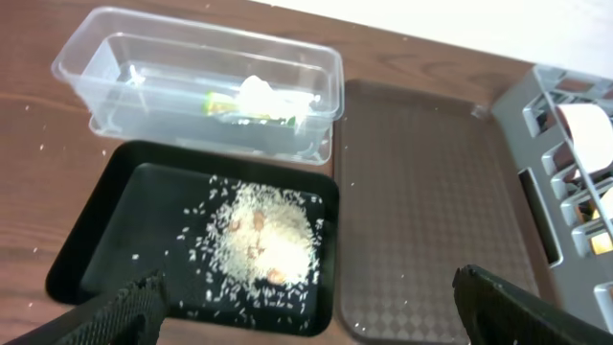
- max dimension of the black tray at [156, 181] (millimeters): 273
